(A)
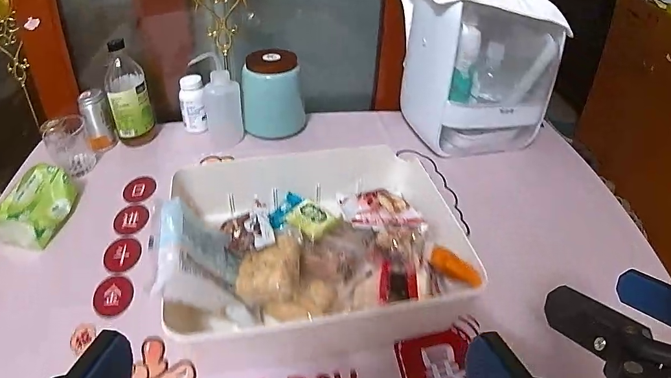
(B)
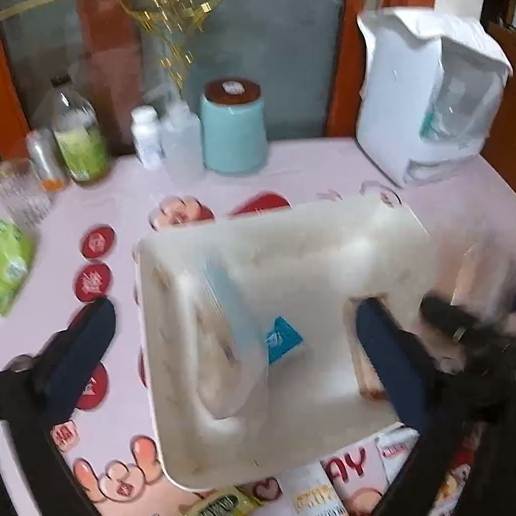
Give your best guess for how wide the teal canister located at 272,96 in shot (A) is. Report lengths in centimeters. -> around 9.9cm
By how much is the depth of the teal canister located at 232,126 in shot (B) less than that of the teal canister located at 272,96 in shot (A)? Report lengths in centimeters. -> 18.6cm
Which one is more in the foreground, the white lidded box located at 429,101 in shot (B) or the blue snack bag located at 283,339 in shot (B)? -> the blue snack bag
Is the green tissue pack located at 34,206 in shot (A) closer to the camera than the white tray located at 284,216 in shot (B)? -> nope
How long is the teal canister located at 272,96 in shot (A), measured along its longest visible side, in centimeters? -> around 15.6cm
